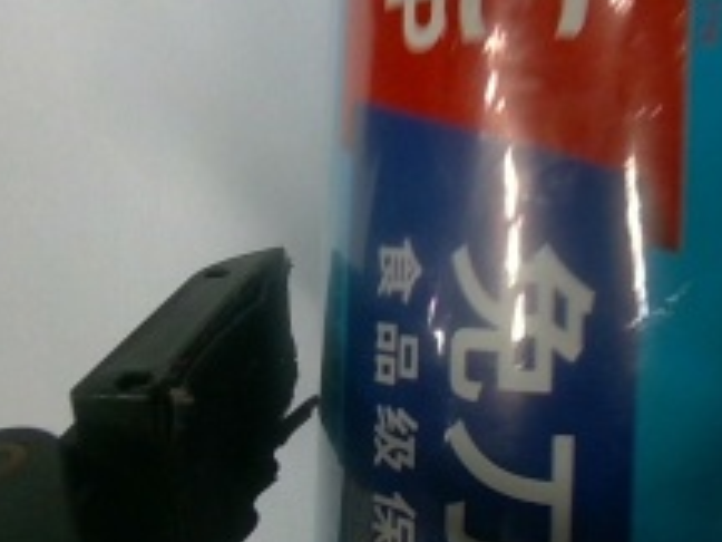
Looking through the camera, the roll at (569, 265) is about 7 cm away.
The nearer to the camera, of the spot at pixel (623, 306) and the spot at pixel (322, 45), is the spot at pixel (623, 306).
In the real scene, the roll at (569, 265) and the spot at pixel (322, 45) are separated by 8 cm, point to point.
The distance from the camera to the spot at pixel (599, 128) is 7 cm.
